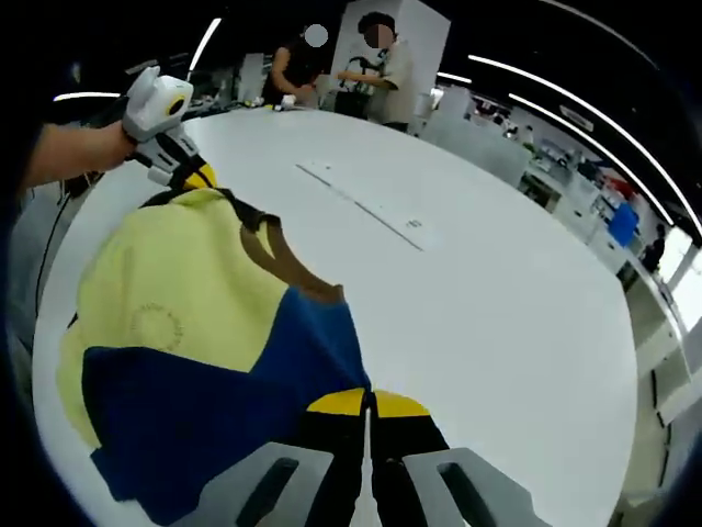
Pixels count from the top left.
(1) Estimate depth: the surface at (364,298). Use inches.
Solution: 7.5
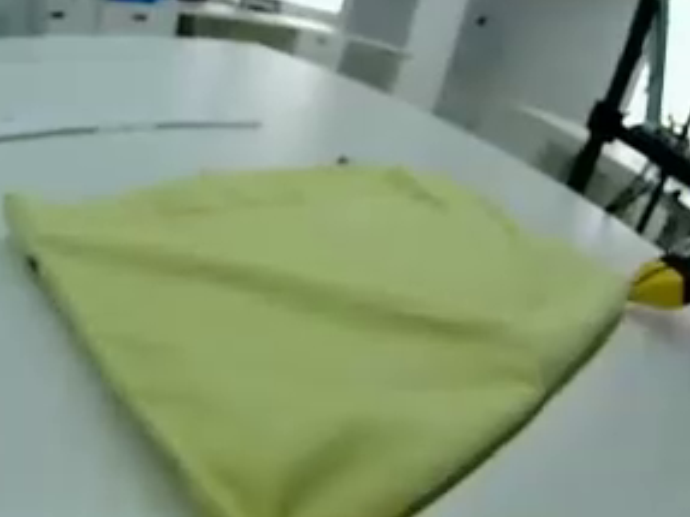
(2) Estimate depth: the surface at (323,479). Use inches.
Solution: 5.4
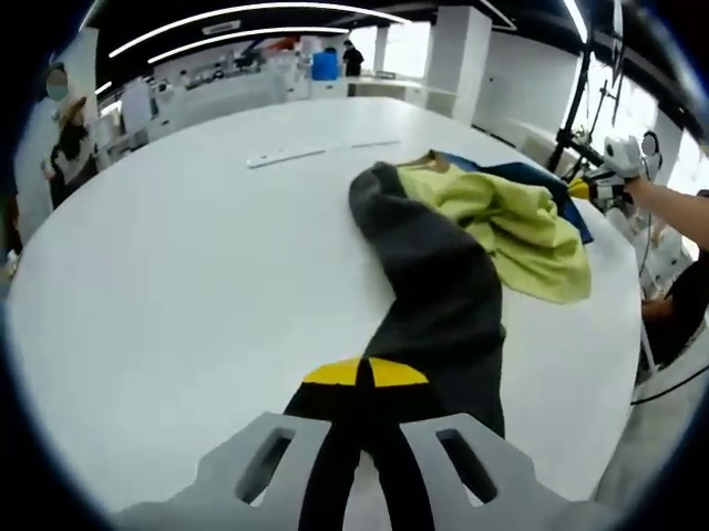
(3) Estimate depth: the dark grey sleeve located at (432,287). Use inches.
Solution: 6.4
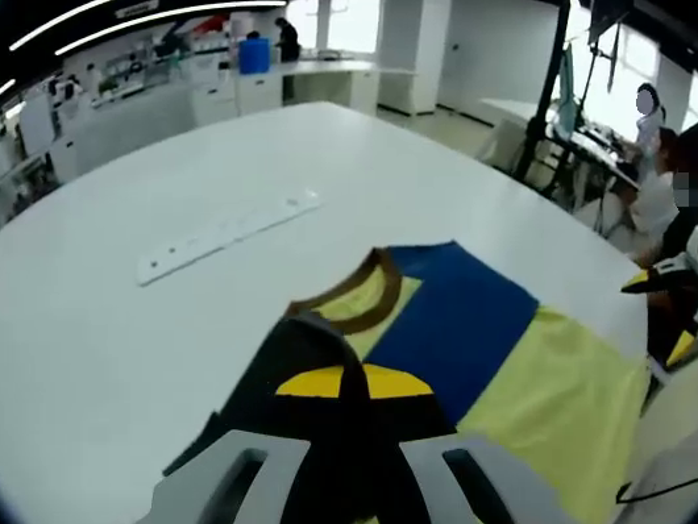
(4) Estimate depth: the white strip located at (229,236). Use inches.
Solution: 14.2
